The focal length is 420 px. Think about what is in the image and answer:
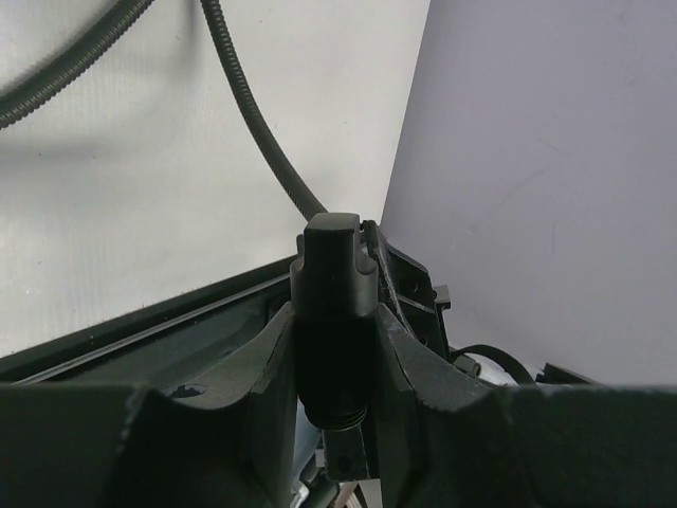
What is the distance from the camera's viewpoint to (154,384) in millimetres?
402

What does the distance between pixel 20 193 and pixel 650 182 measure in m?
0.79

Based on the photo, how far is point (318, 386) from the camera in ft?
0.39

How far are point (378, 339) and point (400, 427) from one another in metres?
0.04

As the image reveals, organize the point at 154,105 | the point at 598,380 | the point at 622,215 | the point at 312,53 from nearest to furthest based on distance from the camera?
the point at 154,105
the point at 312,53
the point at 622,215
the point at 598,380

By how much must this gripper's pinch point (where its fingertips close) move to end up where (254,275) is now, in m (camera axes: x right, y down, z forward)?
(-0.102, 0.001, 0.347)

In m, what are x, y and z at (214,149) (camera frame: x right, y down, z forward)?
(-0.115, -0.100, 0.375)

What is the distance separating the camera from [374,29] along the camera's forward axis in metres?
0.56

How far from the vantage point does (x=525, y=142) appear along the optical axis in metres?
0.71

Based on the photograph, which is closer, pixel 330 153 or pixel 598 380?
pixel 330 153

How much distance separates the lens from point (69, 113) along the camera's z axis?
0.849ft

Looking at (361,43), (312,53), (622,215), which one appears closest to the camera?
(312,53)

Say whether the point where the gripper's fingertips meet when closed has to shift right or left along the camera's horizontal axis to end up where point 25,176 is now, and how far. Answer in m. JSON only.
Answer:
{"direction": "left", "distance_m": 0.189}

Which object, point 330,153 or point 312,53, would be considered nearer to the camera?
point 312,53

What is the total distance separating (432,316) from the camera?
0.722 ft

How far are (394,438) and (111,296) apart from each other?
12.55 inches

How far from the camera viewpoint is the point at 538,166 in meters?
0.71

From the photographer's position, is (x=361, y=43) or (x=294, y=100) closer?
(x=294, y=100)

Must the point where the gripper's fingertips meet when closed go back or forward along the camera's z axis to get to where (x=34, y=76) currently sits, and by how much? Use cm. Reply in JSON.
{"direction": "forward", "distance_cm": 8.1}

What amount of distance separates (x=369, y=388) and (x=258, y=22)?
14.43 inches

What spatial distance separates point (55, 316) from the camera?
29.4cm

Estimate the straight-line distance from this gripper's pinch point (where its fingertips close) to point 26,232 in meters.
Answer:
0.23

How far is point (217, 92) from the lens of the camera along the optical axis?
356 millimetres

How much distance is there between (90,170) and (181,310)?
0.549ft

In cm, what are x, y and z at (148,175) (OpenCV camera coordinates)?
(-15.1, -6.7, 32.3)

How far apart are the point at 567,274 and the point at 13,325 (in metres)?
0.77

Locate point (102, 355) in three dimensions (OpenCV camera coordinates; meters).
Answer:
(-0.198, 0.078, 0.341)
